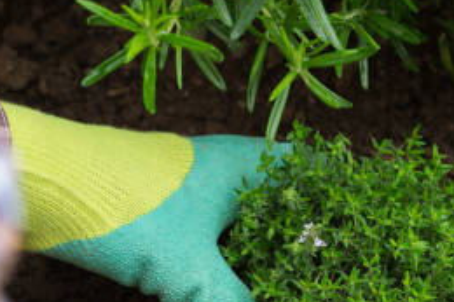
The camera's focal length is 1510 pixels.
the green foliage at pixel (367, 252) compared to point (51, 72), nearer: The green foliage at pixel (367, 252).
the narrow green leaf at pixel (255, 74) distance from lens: 30.8 inches.
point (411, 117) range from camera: 37.7 inches.
